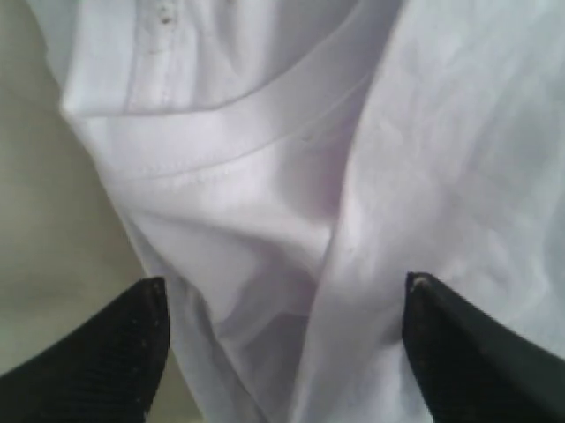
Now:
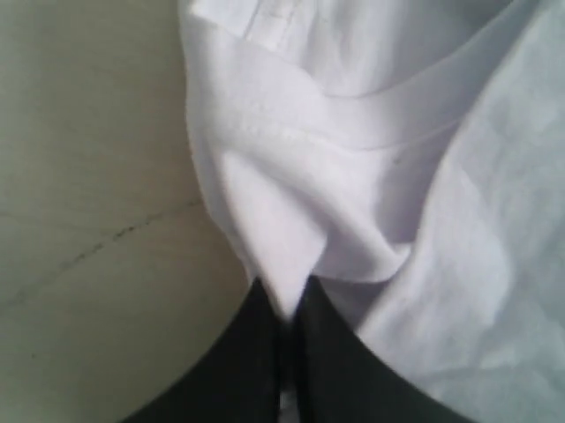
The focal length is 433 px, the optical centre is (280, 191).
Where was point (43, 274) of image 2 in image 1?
out of view
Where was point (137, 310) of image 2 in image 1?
out of view
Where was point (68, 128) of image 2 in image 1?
out of view
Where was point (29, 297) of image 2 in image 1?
out of view
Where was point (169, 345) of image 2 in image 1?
out of view
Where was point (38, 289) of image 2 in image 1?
out of view
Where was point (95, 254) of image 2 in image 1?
out of view
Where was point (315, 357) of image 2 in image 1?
on the gripper
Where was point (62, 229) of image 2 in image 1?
out of view
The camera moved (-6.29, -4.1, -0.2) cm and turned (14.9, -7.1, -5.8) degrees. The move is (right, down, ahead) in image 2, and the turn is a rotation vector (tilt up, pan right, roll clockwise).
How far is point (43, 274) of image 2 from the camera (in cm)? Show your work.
Same point in image 1: out of view, so can't triangulate
Depth by eye ≈ 12.2 cm
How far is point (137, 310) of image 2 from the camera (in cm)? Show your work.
Same point in image 1: out of view, so can't triangulate
Depth by eye ≈ 12.5 cm
